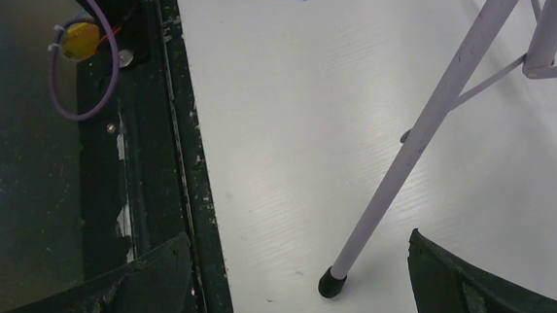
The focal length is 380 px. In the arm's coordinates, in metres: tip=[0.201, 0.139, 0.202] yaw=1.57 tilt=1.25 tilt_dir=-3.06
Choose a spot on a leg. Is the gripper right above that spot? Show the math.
Leg: pixel (457, 70)
Going straight down, the gripper lands at: (362, 299)
Error right in the picture ~ 0.077 m
Error up in the picture ~ 0.098 m
Picture right, in the arm's axes = (cos(yaw), sin(yaw)) = (cos(1.57), sin(1.57)) = (0.001, 1.000)
Picture up, in the arm's axes = (-sin(yaw), cos(yaw)) = (-1.000, 0.001)
Move = error right * picture right + error up * picture up = 0.077 * (0.001, 1.000) + 0.098 * (-1.000, 0.001) = (-0.098, 0.077) m
New position = tip + move = (0.201, 0.139) + (-0.098, 0.077) = (0.103, 0.216) m
Distance to move = sqrt((-0.098)**2 + 0.077**2) = 0.125 m
Lined up (within 0.02 m)? 0.125 >= 0.02, so no
